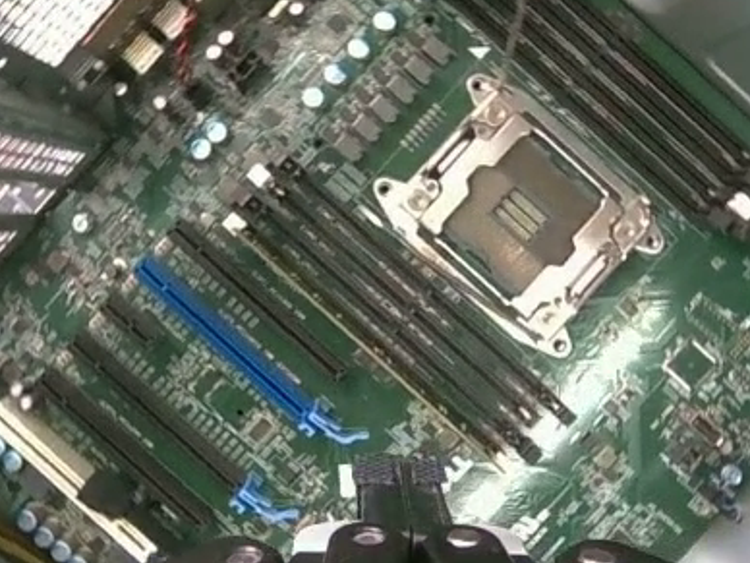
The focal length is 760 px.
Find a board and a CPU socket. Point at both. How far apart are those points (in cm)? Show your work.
Board: pixel (685, 345), depth ≈ 30.9 cm
CPU socket: pixel (513, 209), depth ≈ 30.8 cm
Difference across the image ≈ 8.9 cm
Depth difference = 30.9 - 30.8 = 0.1 cm
Total distance = √(difference across the image² + depth difference²) = √(8.9² + 0.1²) = 8.9 cm
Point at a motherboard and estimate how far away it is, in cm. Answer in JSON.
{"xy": [414, 204], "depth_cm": 30.3}
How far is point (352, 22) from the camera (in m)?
0.310
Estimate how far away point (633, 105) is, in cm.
30.8
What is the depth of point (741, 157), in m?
0.303
